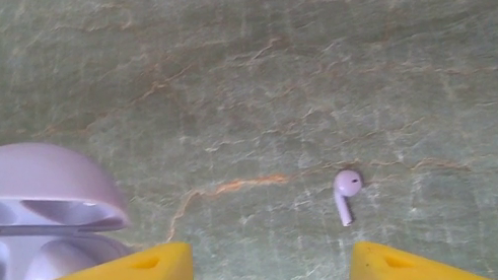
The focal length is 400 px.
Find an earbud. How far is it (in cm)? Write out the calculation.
Pixel: (348, 184)
Endpoints: (347, 170), (347, 225)
Size in pixels = 225 - 170 = 55 px
True size ≈ 3.3 cm
Depth = focal length × true size / size in pixels = 400 × 3.3 / 55 = 24.0 cm
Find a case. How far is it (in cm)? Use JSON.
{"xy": [32, 230], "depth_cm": 9.7}
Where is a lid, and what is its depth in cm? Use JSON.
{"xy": [27, 184], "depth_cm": 8.4}
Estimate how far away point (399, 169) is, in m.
0.236
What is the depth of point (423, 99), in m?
0.236
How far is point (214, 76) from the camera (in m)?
0.300
